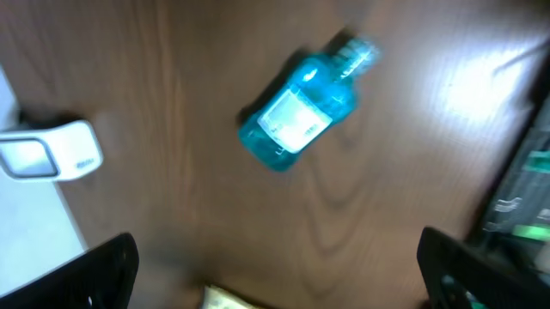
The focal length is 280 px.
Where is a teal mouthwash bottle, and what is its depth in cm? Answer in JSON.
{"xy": [314, 102], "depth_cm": 29.5}
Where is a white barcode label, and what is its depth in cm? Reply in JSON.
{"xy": [293, 121], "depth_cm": 30.8}
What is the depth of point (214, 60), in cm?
34.1
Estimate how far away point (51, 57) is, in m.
0.424
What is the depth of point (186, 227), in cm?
51.9
